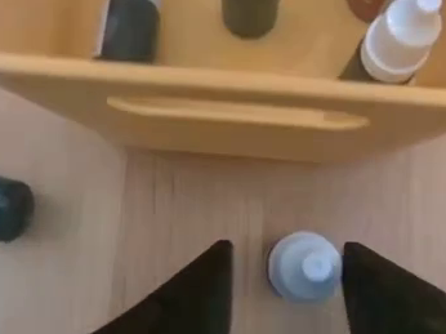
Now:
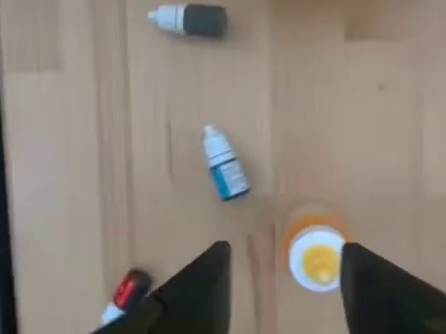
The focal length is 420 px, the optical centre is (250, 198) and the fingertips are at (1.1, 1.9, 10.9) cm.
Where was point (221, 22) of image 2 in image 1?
[9, 211]
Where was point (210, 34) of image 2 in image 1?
out of view
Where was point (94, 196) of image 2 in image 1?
out of view
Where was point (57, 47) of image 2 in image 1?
out of view
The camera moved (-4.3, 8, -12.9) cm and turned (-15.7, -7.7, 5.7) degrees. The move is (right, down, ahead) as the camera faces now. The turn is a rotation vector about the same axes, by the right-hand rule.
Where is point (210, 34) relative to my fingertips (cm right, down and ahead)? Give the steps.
Same point in image 1: out of view, so can't triangulate
Depth ≈ 25.9 cm
Right of the camera = (x − centre x) × depth / focal length = (210 − 250) × 25.9 / 420 = -2.5 cm
Down from the camera = (y − centre y) × depth / focal length = (34 − 198) × 25.9 / 420 = -10.1 cm
Offset = (right, down, depth) − fingertips = (-2.5, -10.1, 25.9) − (1.1, 1.9, 10.9) = (-3.6, -12.0, 15.0) cm
Is that point where the fingertips would close? no
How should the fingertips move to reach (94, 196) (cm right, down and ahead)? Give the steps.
Same point in image 1: out of view, so can't triangulate
Depth ≈ 28.7 cm
Right of the camera = (x − centre x) × depth / focal length = (94 − 250) × 28.7 / 420 = -10.7 cm
Down from the camera = (y − centre y) × depth / focal length = (196 − 198) × 28.7 / 420 = -0.1 cm
Offset = (right, down, depth) − fingertips = (-10.7, -0.1, 28.7) − (1.1, 1.9, 10.9) = (-11.8, -2.0, 17.8) cm
Is that point where the fingertips would close? no
